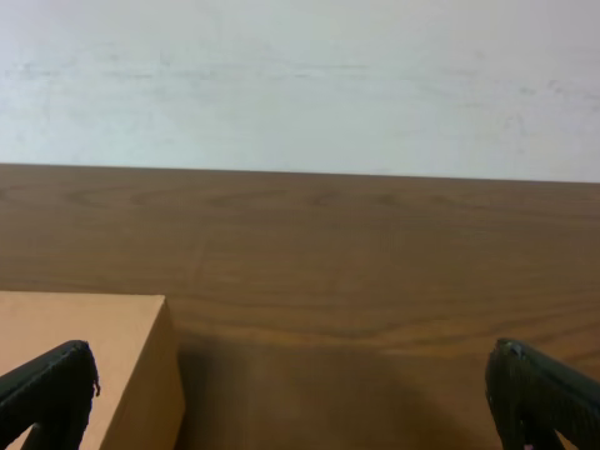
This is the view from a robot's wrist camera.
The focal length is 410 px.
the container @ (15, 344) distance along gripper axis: 84 mm
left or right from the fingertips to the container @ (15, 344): Left
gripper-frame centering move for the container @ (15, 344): 135 mm to the left, 67 mm down
